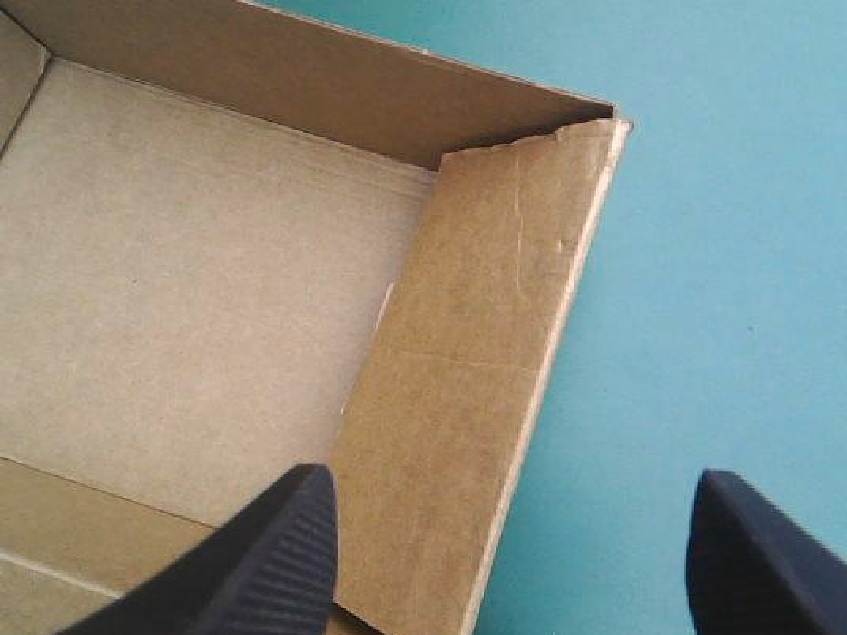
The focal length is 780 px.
lateral offset of the wide bare stretch at [806, 259] from the gripper fingers, in centimetres?
13.4 to the right
Distance from the jaw tips to the wide bare stretch at [806, 259] along the approach axis, in centimetres?
23.6
